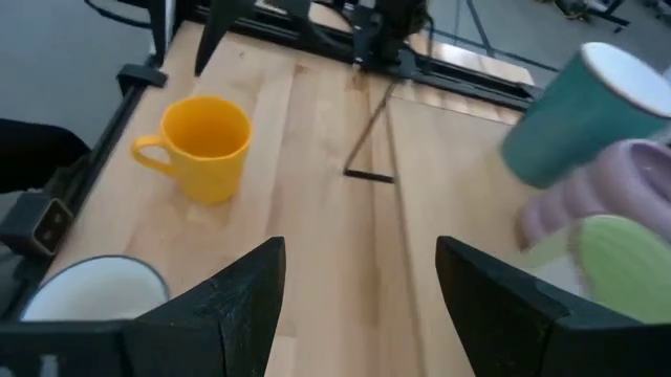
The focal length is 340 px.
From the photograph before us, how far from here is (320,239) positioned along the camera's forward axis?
42.2cm

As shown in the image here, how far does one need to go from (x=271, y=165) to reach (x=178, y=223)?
0.455ft

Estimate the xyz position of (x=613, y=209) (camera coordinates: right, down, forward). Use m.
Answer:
(0.196, 0.013, 0.237)

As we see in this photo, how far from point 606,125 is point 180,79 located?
1.682 ft

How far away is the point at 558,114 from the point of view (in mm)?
305

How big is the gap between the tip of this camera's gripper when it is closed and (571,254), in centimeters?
12.6

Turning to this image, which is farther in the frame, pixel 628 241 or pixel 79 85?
pixel 79 85

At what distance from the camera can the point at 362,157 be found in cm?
51.8

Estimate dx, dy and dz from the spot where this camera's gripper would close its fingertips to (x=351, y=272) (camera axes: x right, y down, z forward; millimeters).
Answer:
(12, 78, 300)

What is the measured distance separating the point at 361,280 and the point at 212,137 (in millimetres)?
240

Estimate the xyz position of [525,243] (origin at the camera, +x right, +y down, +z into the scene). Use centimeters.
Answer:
(17.6, 4.7, 31.1)

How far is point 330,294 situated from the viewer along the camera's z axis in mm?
387

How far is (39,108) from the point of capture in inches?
51.30

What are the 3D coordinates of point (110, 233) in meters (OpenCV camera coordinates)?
(-0.232, 0.043, 0.355)

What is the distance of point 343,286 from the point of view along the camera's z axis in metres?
0.40

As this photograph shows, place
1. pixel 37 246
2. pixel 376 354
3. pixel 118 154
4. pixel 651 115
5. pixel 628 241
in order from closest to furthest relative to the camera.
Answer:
1. pixel 628 241
2. pixel 651 115
3. pixel 37 246
4. pixel 376 354
5. pixel 118 154

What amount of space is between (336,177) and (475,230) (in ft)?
0.73

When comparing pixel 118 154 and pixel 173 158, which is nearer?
pixel 173 158

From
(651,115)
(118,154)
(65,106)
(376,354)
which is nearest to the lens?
(651,115)

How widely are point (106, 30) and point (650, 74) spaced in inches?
79.34

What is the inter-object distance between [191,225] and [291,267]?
123 mm

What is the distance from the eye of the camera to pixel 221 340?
2.31 inches

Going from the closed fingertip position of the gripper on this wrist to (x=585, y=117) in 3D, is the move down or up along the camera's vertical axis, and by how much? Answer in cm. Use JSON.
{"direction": "up", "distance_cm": 8.1}

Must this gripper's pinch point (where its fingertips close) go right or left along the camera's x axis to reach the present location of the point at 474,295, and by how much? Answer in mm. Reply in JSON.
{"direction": "right", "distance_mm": 24}

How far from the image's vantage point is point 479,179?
1.124 feet

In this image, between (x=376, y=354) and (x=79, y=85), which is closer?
(x=376, y=354)

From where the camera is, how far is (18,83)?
1.34 meters
